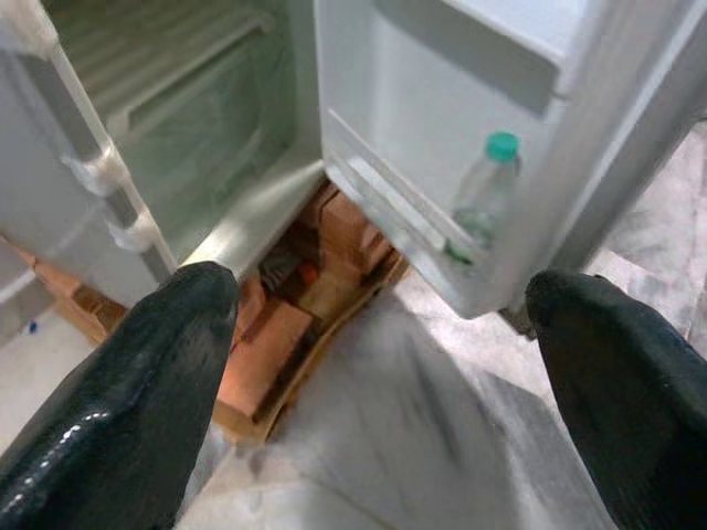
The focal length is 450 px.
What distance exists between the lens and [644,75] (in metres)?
0.291

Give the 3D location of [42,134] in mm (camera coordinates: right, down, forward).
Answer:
(-229, -92, 327)

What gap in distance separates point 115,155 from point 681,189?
1.271 metres

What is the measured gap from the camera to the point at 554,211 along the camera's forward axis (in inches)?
14.89

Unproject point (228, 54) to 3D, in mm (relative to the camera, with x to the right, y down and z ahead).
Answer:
(-145, -238, 517)

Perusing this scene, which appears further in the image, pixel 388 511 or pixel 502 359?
pixel 502 359

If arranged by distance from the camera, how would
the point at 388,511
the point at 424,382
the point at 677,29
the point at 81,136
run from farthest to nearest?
the point at 424,382 → the point at 388,511 → the point at 81,136 → the point at 677,29

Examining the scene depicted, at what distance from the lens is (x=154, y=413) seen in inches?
2.47

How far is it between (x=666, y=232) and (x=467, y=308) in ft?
2.731

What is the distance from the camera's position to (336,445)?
2.475ft

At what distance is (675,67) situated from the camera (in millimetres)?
284

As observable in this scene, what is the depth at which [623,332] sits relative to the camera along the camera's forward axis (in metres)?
0.070

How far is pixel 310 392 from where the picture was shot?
2.629 feet

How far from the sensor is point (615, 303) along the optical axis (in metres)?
0.077

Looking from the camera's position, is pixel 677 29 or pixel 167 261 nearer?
pixel 677 29

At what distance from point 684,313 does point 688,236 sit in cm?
22.0

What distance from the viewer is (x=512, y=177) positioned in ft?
1.285

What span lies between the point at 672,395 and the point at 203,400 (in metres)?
0.075

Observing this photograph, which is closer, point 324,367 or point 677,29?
point 677,29

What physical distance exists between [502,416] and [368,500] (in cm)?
27.7

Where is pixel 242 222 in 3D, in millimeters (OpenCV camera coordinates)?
(-156, -51, 629)

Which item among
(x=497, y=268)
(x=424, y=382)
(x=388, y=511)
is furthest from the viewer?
(x=424, y=382)

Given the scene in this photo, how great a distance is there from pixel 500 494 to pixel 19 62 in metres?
0.815
